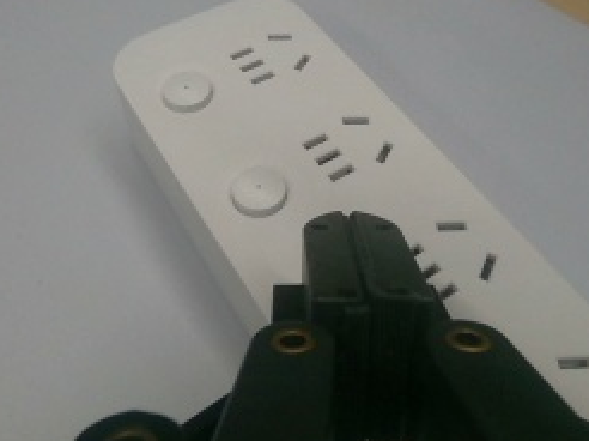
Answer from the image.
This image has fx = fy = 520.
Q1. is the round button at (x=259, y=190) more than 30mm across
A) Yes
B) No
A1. B)

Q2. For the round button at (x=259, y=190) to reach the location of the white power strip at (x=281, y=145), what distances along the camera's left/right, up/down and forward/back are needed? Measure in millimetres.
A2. right 5mm, then up 13mm, then forward 10mm

